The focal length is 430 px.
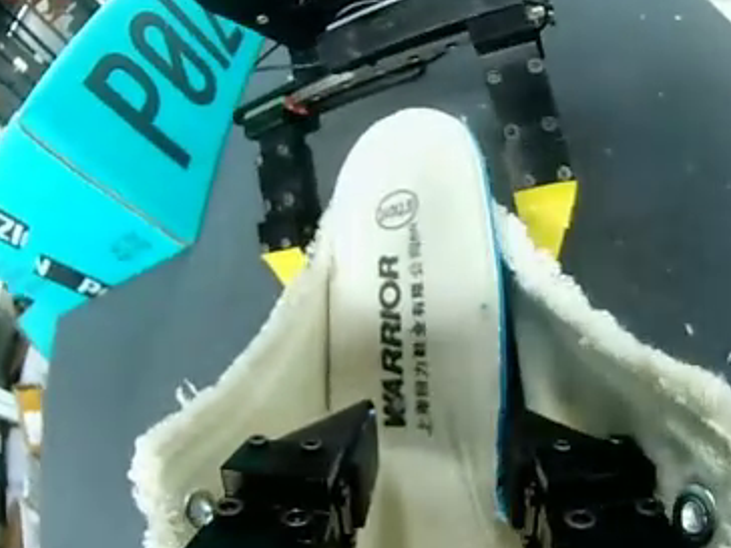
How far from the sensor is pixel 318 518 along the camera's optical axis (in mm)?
70

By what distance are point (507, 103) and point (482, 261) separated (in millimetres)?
53

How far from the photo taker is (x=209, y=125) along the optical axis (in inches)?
11.99

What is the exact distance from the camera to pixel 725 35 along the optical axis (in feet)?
0.461

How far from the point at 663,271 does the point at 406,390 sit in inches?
3.91

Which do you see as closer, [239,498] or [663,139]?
[239,498]

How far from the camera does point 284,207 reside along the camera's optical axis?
163mm

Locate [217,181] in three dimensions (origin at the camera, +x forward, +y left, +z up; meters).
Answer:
(0.282, 0.106, 0.063)

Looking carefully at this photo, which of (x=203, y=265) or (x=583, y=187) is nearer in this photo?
(x=583, y=187)

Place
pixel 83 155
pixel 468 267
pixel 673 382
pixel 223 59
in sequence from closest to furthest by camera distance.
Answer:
pixel 673 382
pixel 468 267
pixel 83 155
pixel 223 59

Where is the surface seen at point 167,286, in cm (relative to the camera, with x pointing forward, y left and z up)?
(26.2, 13.3, -0.9)

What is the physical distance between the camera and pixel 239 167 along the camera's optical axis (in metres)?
0.275

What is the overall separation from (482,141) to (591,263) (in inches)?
3.14

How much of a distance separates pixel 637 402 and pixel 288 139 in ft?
0.508

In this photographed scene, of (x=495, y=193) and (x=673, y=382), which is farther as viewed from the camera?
(x=495, y=193)

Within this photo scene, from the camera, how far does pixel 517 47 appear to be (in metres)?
0.119

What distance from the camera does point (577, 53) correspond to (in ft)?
0.595

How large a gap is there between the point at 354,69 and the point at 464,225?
7.1cm

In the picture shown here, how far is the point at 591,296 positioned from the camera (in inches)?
5.28

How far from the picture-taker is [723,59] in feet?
0.449

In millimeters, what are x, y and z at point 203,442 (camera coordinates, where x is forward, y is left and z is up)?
(84, 37, -37)

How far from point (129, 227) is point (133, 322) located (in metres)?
0.067

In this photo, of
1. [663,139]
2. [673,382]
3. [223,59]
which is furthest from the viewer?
[223,59]
